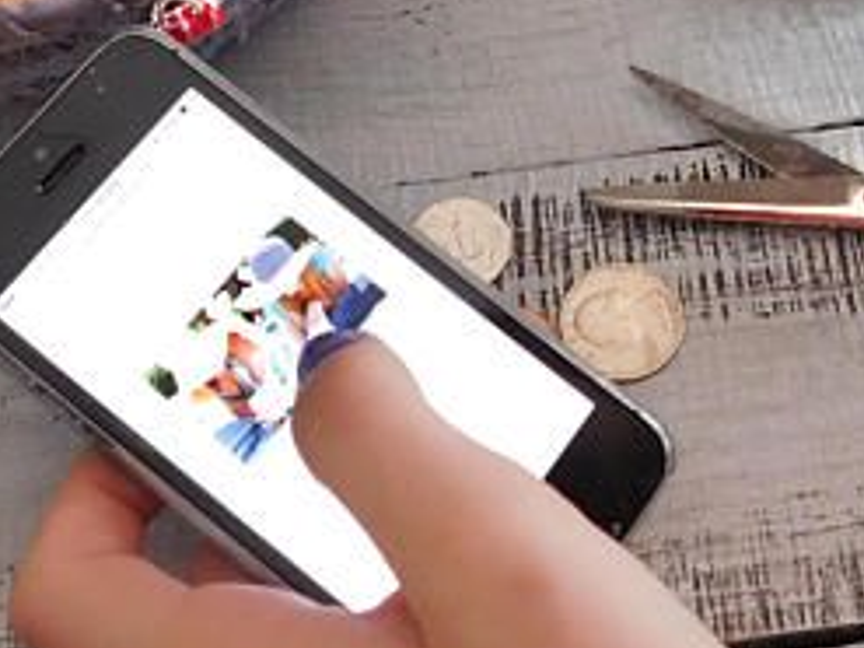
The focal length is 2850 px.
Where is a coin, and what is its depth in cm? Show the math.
Pixel: (624, 320)
Endpoints: (564, 299), (680, 341)
Size in pixels = √((680 - 564)² + (341 - 299)²) = 123 px
Actual size ≈ 2.3 cm
Distance from the camera = focal length × actual size / size in pixels = 2850 × 2.3 / 123 = 53.3 cm
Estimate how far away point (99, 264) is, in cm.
51.8
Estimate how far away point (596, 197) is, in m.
0.56
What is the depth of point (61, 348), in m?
0.51
